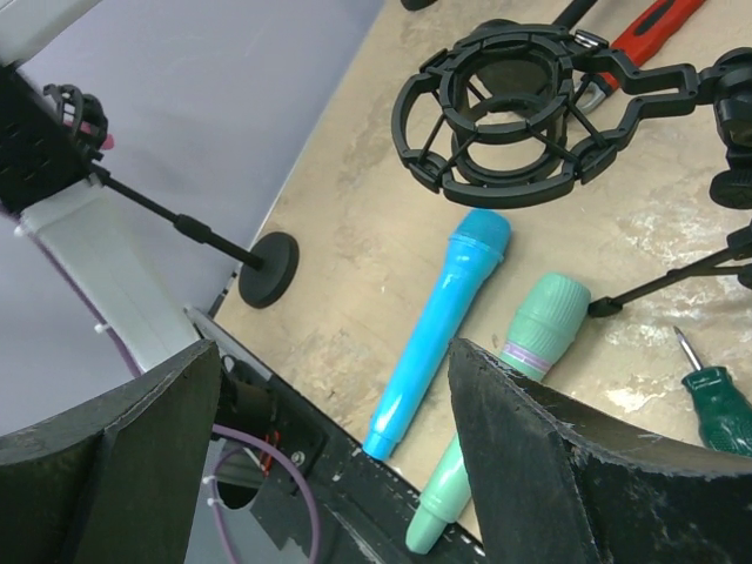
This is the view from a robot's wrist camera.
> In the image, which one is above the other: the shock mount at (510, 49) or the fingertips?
the shock mount at (510, 49)
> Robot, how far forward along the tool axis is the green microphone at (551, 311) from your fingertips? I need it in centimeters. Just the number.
15.4
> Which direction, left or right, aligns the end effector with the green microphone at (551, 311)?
right
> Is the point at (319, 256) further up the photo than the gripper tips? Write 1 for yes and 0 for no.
1
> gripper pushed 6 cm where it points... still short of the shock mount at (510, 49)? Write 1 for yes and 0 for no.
1
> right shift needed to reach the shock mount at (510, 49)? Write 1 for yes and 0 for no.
1
